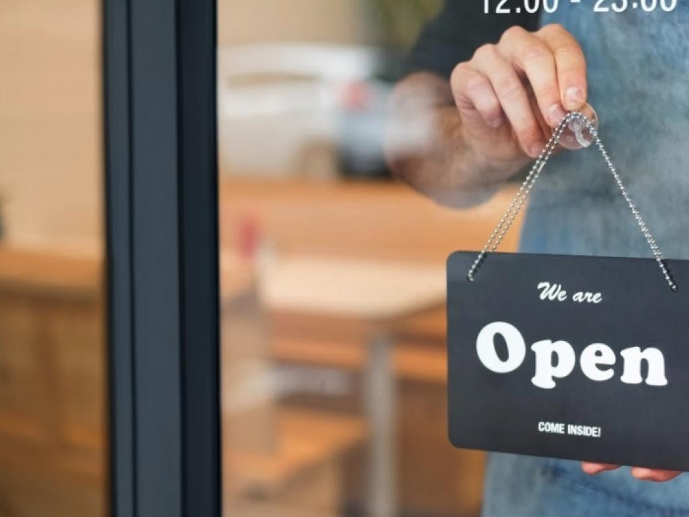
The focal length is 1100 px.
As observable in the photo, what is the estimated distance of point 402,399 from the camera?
1038mm

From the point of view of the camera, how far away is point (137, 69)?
1.10 m

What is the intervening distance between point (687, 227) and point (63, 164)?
1136 millimetres

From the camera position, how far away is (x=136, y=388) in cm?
112

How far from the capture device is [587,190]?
2.98 feet

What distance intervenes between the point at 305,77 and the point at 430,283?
0.24m

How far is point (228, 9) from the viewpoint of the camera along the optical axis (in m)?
1.08

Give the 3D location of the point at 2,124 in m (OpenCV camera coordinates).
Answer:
(-0.53, -0.21, 1.75)

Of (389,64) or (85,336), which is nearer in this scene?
(389,64)

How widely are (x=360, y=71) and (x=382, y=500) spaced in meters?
0.42

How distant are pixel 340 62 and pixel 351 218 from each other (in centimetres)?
15

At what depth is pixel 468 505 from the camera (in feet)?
3.31

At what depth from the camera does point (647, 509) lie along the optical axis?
3.02ft

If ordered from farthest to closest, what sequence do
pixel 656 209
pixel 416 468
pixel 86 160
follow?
pixel 86 160 → pixel 416 468 → pixel 656 209

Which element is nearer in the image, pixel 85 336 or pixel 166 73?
pixel 166 73

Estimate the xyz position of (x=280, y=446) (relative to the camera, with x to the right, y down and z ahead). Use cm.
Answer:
(-6, 19, 110)

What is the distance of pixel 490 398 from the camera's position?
91 cm

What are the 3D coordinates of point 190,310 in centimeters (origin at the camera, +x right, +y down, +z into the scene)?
(-15, 5, 110)

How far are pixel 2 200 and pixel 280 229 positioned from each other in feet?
2.84

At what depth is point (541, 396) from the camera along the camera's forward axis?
2.91 ft

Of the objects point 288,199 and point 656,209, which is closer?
point 656,209

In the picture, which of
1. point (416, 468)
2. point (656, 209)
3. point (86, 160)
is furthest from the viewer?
point (86, 160)

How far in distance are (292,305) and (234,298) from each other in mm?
57
